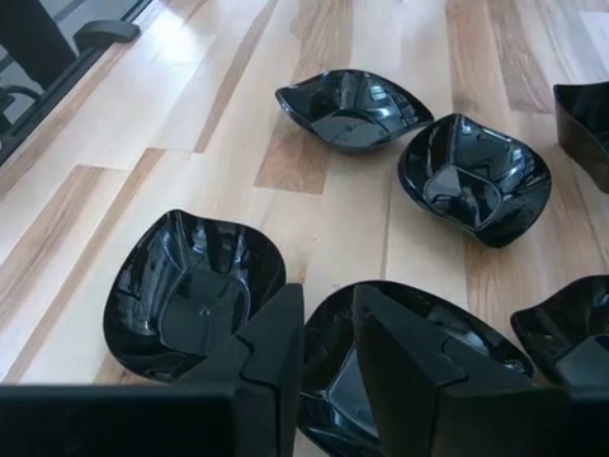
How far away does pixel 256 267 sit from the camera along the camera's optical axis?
210 millimetres

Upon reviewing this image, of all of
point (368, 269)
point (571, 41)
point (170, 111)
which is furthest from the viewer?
point (571, 41)

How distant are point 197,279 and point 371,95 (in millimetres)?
180

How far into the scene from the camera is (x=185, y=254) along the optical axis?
0.716 feet

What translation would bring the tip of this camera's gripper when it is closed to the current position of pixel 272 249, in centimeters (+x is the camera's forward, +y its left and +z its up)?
(9.9, 2.3, 0.8)

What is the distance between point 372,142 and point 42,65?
0.311 m

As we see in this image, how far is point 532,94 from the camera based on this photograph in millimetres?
345

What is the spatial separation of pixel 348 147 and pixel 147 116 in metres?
0.159

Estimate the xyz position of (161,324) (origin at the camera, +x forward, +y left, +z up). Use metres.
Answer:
(0.199, 0.070, -0.047)

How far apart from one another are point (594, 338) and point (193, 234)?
0.677 feet

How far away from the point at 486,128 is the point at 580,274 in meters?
0.105

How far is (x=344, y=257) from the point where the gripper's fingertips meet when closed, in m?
0.129

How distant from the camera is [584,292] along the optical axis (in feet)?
0.649

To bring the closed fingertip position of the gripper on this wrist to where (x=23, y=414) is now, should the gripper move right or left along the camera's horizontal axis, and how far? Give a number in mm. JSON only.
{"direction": "left", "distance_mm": 31}

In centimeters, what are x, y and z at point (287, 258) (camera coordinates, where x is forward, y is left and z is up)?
(23.6, 1.0, -1.7)

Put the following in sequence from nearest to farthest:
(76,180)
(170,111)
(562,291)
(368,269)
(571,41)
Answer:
(562,291)
(368,269)
(76,180)
(170,111)
(571,41)

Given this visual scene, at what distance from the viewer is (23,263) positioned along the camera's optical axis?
0.228 metres

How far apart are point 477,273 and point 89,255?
0.222m

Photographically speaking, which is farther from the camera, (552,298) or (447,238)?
(447,238)

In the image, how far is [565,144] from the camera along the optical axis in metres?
0.289

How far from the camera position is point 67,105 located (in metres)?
0.321

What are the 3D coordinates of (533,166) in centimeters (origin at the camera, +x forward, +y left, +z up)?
(25.4, -14.0, 3.8)

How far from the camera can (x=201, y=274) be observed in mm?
218

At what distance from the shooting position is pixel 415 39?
1.306ft

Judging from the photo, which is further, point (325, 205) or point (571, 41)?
point (571, 41)

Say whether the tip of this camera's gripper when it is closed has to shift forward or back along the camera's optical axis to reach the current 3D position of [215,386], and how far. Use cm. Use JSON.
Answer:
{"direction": "back", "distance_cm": 7.3}

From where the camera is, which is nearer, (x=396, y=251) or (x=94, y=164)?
(x=396, y=251)
